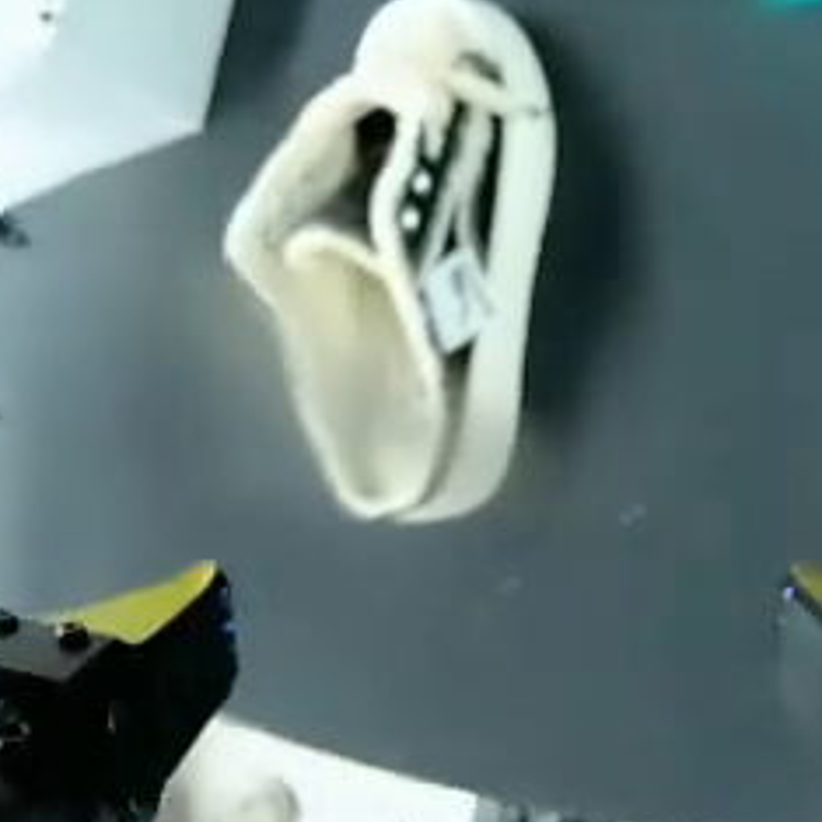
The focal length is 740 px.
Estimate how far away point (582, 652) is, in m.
0.30
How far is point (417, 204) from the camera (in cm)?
28.1
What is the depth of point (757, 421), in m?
0.29
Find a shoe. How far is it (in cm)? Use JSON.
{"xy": [386, 232], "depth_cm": 26.4}
